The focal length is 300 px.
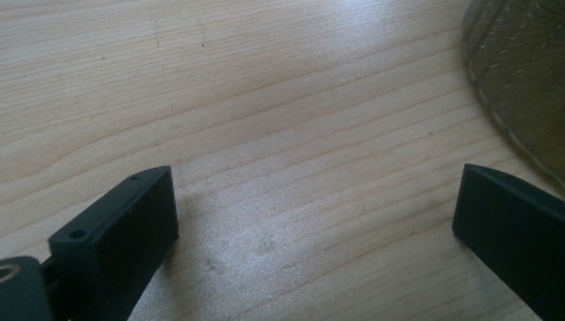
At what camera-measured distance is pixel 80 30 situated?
0.464 feet

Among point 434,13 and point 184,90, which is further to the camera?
point 434,13

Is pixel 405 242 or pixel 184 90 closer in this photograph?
pixel 405 242

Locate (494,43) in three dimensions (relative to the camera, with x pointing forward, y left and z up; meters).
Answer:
(0.113, -0.079, 0.044)

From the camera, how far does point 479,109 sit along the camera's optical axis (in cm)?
12.0

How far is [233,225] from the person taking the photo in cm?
9.9

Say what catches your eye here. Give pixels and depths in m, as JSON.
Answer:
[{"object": "ribbed bin wall", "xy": [530, 77], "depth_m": 0.101}]

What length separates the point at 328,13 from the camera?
0.15 meters

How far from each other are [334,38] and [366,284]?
104 mm

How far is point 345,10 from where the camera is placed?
0.481 feet

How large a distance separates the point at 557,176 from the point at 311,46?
0.343 feet

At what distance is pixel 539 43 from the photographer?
0.10m

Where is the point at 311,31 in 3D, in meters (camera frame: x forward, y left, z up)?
(0.140, -0.014, 0.060)

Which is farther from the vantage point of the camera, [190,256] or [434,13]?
[434,13]

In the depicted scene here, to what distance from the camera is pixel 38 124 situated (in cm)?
11.7

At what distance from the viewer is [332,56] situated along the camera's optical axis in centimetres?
13.3

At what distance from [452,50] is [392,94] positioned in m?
0.04

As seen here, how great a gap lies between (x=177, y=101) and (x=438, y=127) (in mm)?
103
